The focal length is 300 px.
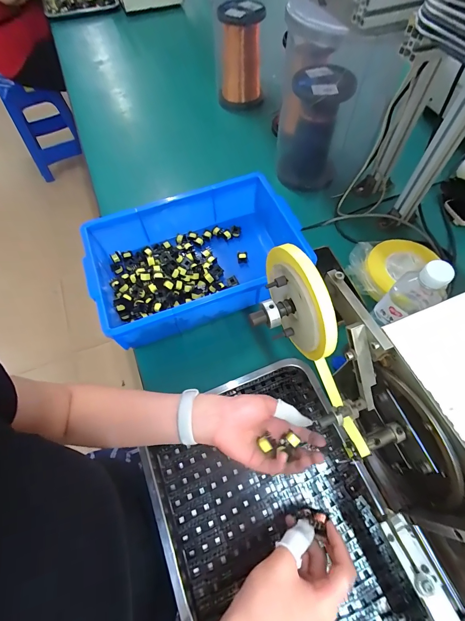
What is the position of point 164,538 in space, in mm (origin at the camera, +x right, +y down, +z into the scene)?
(-89, 296, 390)

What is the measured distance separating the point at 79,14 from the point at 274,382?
1907 millimetres

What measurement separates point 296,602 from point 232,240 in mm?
558

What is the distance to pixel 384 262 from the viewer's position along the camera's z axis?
0.576 meters

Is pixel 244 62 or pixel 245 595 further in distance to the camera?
pixel 244 62

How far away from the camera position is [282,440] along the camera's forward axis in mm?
386

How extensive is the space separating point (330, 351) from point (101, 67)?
1.383 metres

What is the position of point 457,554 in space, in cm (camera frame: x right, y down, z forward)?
(23.1, 25.0, 30.8)

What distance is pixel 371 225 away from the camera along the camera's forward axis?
65.6 centimetres

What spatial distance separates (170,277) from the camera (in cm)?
52.2

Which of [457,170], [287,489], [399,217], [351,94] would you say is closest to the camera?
[287,489]

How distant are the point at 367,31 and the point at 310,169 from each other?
0.289 m

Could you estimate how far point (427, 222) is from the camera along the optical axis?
64.6 cm

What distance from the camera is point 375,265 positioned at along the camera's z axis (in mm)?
579

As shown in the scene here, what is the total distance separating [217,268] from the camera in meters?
0.592

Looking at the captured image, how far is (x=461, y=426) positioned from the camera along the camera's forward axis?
9.58 inches

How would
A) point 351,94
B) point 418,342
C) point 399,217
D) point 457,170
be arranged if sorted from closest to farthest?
1. point 418,342
2. point 351,94
3. point 399,217
4. point 457,170

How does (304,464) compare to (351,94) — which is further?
(351,94)

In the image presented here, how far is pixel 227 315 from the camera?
1.866 ft

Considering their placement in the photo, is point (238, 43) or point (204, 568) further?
point (238, 43)

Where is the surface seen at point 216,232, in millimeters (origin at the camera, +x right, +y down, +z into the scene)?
(-34, -166, 639)

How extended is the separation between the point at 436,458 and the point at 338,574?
0.146 m

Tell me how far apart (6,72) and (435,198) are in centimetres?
221.4
